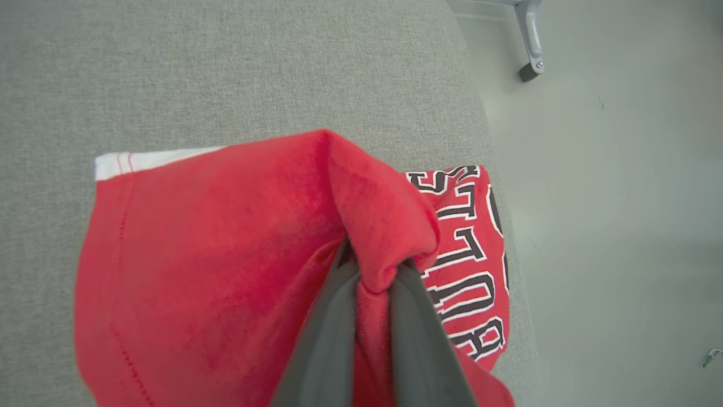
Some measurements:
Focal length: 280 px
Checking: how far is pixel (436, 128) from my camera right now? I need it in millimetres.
Approximately 248 millimetres
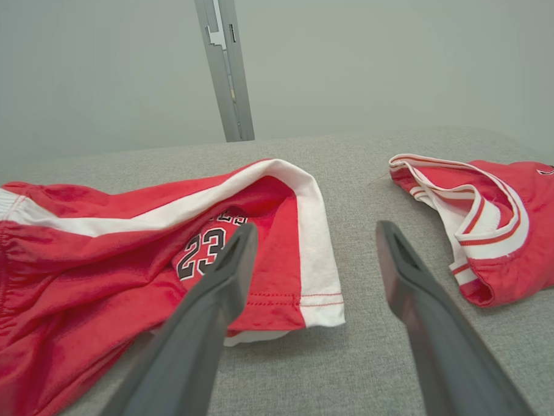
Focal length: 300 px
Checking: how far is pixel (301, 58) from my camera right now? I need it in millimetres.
Approximately 672 millimetres
